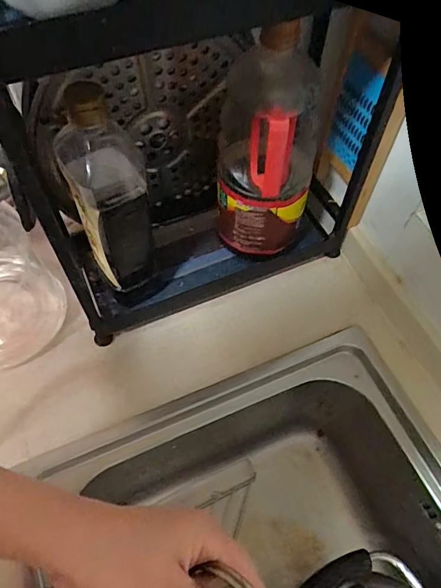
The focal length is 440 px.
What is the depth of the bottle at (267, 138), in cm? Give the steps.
Edge pixels: (278, 24), (258, 256)
Real size ≈ 26.4 cm
Size in pixels = √((278 − 258)² + (256 − 24)²) = 233 px
Distance from the camera = focal length × real size / size in pixels = 440 × 26.4 / 233 = 49.9 cm
